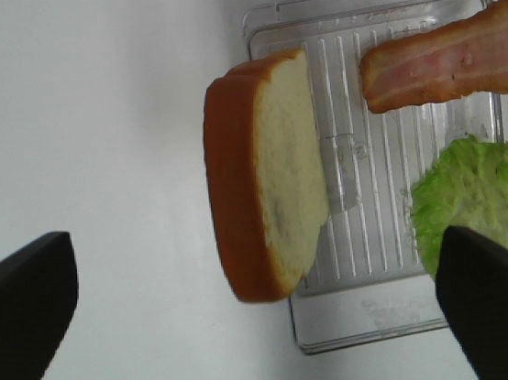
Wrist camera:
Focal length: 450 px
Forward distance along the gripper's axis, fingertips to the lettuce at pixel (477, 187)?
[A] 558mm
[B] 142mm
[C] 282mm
[B] 142mm
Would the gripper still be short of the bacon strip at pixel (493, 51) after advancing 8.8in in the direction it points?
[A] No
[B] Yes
[A] No
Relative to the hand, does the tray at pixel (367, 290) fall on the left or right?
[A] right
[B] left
[A] right
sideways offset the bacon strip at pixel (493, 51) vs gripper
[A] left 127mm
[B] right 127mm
[B] right 127mm
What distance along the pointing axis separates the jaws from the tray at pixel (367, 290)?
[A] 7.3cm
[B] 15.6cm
[B] 15.6cm
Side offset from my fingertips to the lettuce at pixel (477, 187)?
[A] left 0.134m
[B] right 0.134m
[B] right 0.134m
